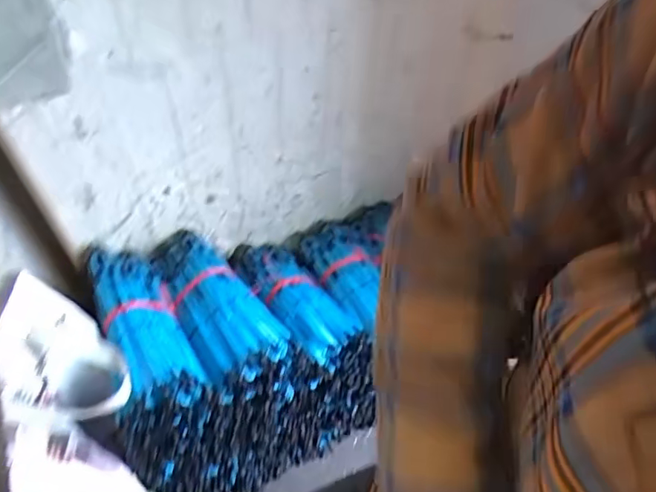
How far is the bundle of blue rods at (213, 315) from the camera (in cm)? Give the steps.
Edges: (170, 236), (243, 368)
True size ≈ 22.8 cm
Apparent size = √((243 - 170)² + (368 - 236)²) = 151 px
Focal length ≈ 530 px
Depth = focal length · true size / apparent size = 530 · 22.8 / 151 = 80.0 cm
